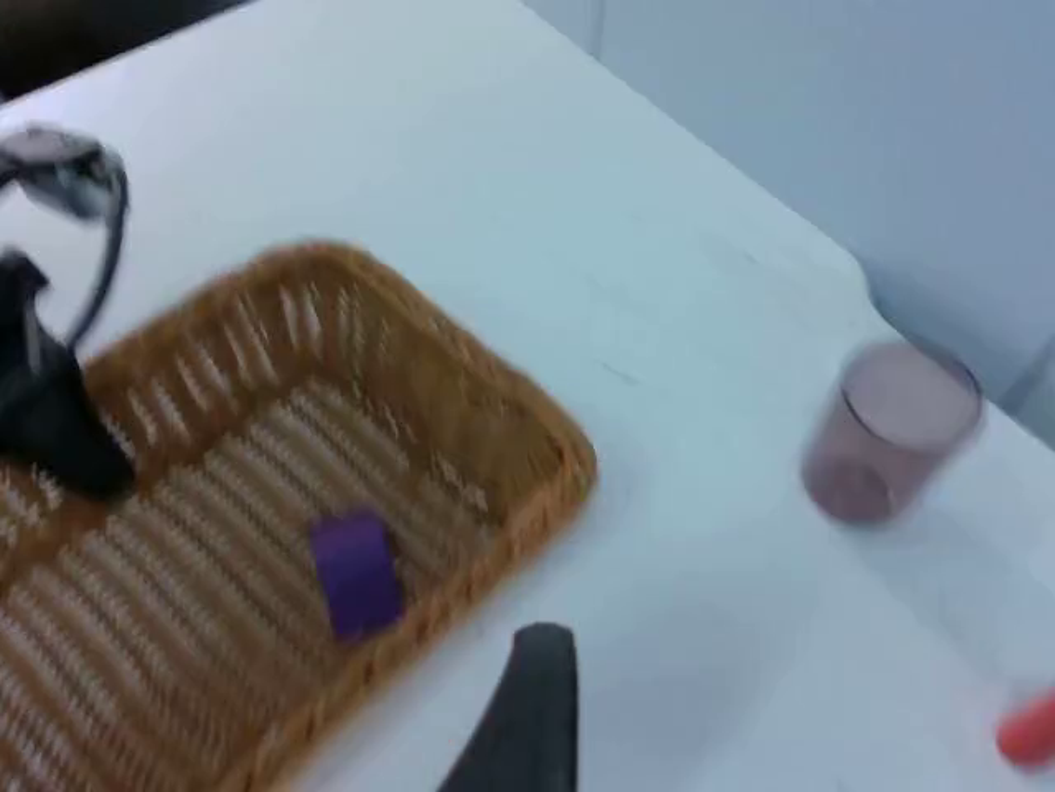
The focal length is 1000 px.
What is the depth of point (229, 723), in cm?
48.7
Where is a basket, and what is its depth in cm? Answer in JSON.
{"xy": [173, 659], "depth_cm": 50.4}
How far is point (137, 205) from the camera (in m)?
0.677
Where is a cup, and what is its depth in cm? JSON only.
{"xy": [907, 405], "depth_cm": 50.2}
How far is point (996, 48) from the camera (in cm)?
54.5
